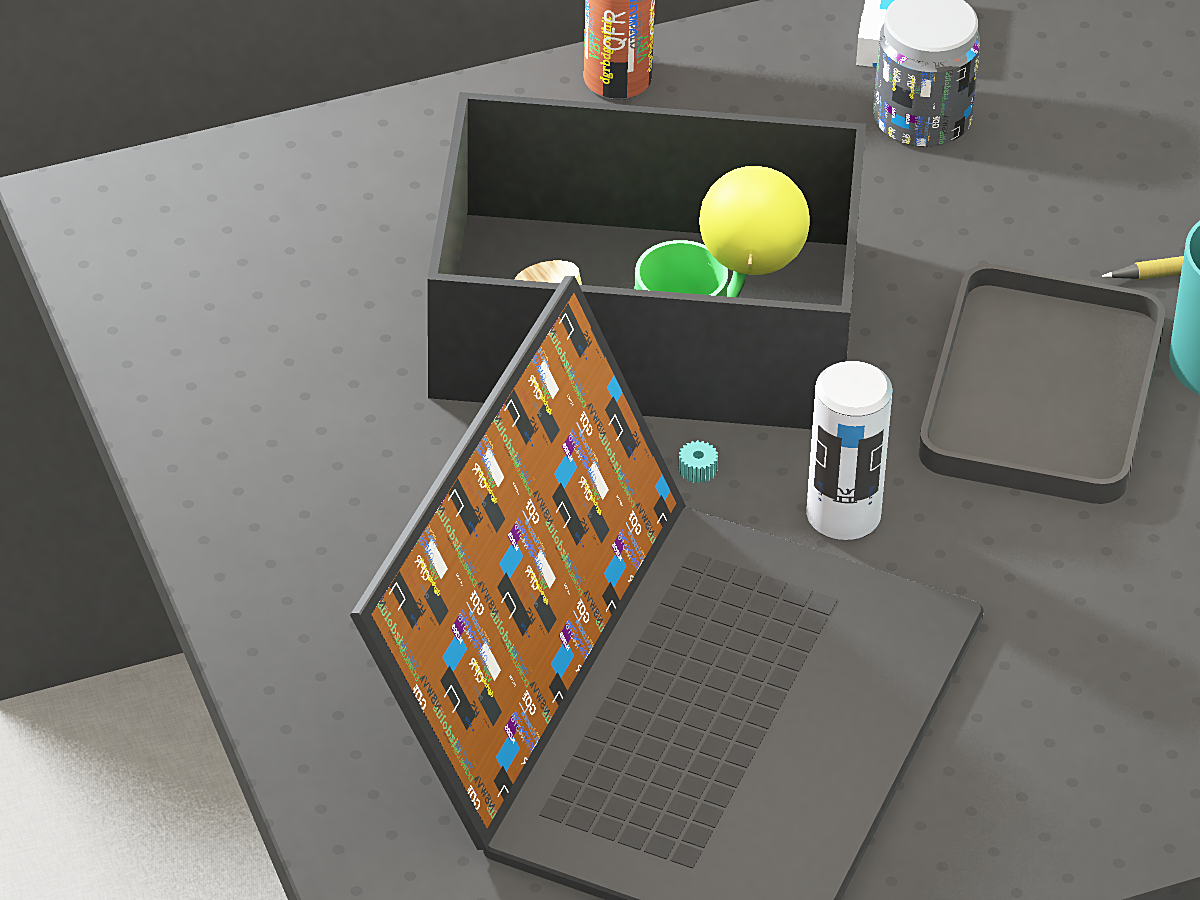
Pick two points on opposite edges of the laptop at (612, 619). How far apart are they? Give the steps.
Actual span ≈ 37.9 cm
Edges: (423, 499), (892, 796)
Span in the image = √((892 − 423)² + (796 − 499)²) = 555 px
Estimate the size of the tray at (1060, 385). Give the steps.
Actual span ≈ 15.4 cm
Edges: (939, 363), (1146, 402)
Span in the image = √((1146 − 939)² + (402 − 363)²) = 211 px
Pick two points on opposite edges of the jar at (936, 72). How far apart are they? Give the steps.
Actual span ≈ 7.5 cm
Edges: (877, 68), (976, 76)
Span in the image = √((976 − 877)² + (76 − 68)²) = 99 px
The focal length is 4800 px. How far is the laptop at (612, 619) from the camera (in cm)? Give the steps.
Depth = focal length × actual span / span in the image = 4800 × 37.9 / 555 = 327.8 cm
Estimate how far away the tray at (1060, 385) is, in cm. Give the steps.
Depth = focal length × actual span / span in the image = 4800 × 15.4 / 211 = 350.3 cm
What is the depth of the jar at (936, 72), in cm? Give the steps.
Depth = focal length × actual span / span in the image = 4800 × 7.5 / 99 = 363.6 cm
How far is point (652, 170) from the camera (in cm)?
356.2
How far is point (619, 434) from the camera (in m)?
3.323
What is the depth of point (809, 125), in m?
3.515
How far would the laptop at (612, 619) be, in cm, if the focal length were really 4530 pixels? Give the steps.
Depth = focal length × actual span / span in the image = 4530 × 37.9 / 555 = 309.3 cm
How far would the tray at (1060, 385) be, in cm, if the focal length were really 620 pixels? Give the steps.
Depth = focal length × actual span / span in the image = 620 × 15.4 / 211 = 45.3 cm
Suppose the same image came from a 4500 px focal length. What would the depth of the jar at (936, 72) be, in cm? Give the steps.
Depth = focal length × actual span / span in the image = 4500 × 7.5 / 99 = 340.9 cm
